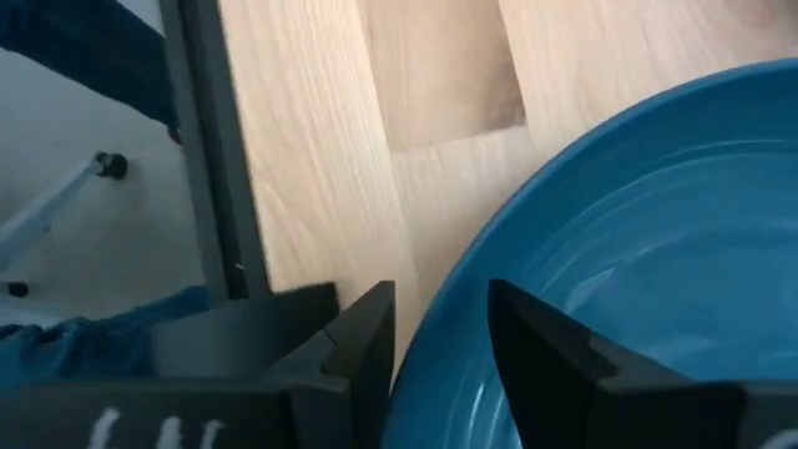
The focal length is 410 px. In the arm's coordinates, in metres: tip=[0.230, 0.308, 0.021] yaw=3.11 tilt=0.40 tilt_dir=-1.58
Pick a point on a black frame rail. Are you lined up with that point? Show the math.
Black frame rail: pixel (205, 137)
Spot straight below the gripper: (440, 296)
Offset right in the picture: about -0.072 m
Offset up in the picture: about 0.047 m
Picture right, in the arm's axes = (cos(yaw), sin(yaw)) = (cos(3.11), sin(3.11)) = (-1.000, 0.032)
Picture up, in the arm's axes = (-sin(yaw), cos(yaw)) = (-0.032, -1.000)
Move = offset right * picture right + offset up * picture up = -0.072 * (-1.000, 0.032) + 0.047 * (-0.032, -1.000) = (0.070, -0.049) m
Target = tip + move = (0.230, 0.308) + (0.070, -0.049) = (0.300, 0.259) m
Distance to move = sqrt(0.070^2 + (-0.049)^2) = 0.085 m
Lined up (within 0.02 m)? 0.085 >= 0.02, so no
